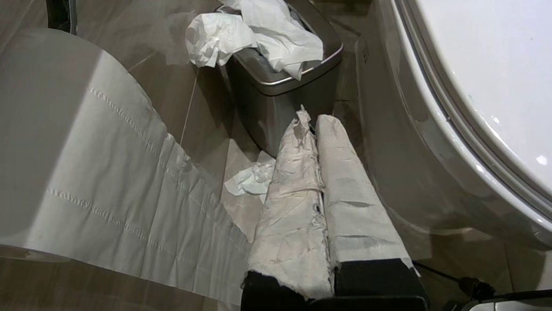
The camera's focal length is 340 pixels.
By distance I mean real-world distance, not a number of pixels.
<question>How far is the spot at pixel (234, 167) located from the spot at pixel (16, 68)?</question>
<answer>66.6 centimetres</answer>
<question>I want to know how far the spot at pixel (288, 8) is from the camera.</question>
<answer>64.8 centimetres</answer>
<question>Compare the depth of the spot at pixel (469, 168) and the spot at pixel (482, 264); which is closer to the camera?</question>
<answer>the spot at pixel (469, 168)</answer>
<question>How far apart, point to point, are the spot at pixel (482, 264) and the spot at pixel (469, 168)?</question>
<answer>45.2 centimetres</answer>
